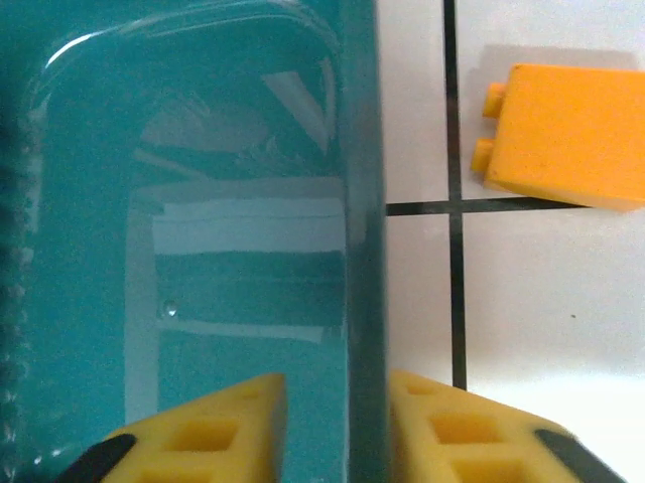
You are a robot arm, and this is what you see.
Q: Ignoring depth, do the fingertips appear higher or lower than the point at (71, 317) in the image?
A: In the image, the fingertips appear lower than the point at (71, 317).
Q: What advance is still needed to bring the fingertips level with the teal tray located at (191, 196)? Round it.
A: Estimated 0.06 metres.
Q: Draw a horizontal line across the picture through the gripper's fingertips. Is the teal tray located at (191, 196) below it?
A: No.
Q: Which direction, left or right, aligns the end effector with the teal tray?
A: Pretty sure it's left.
